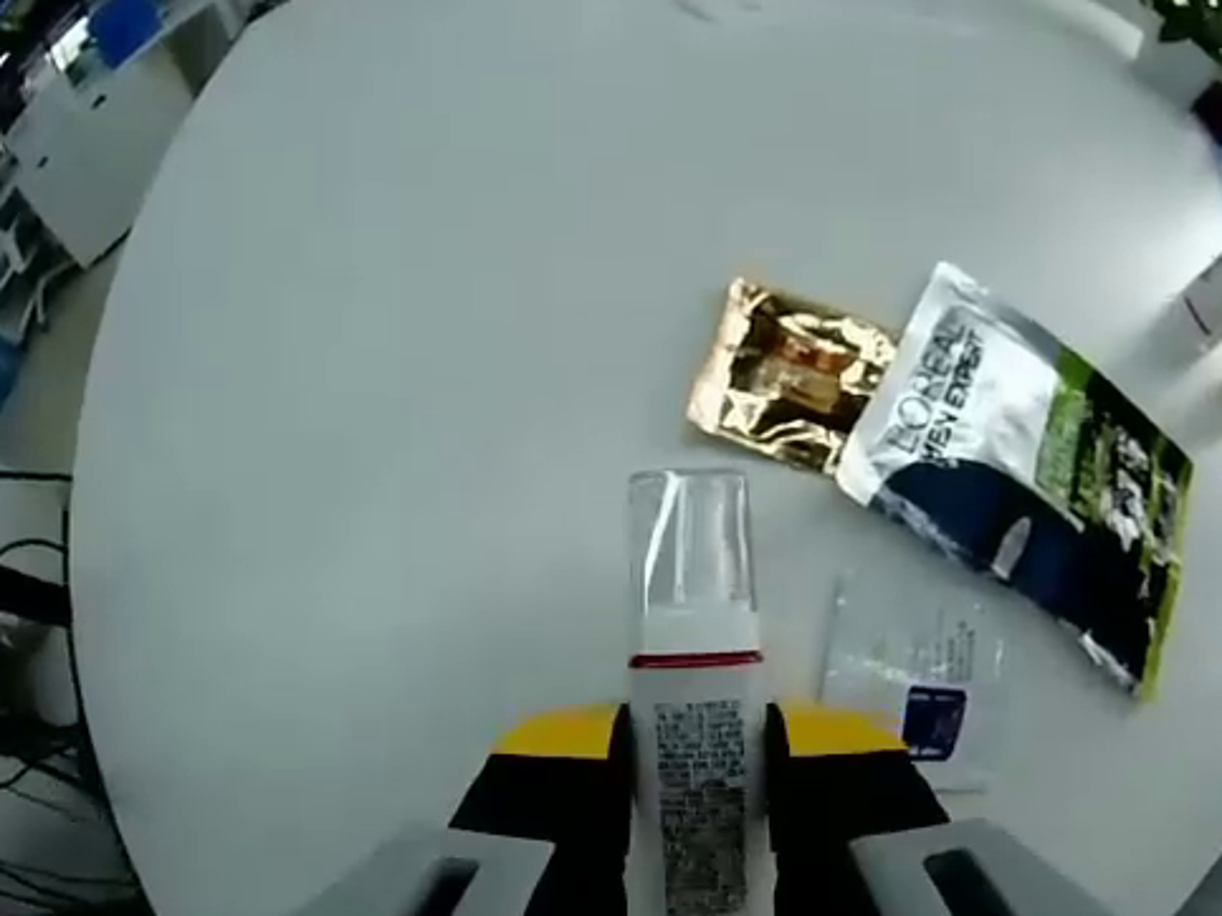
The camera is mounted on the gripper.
1. Determine the physical width of the gold sachet.
Roughly 5.2 cm.
2. Find the distance between the gold sachet and the camera.
Roughly 16.6 cm.
3. What's the depth of the small white bottle at x=697, y=702 in this frame?
Roughly 9.8 cm.
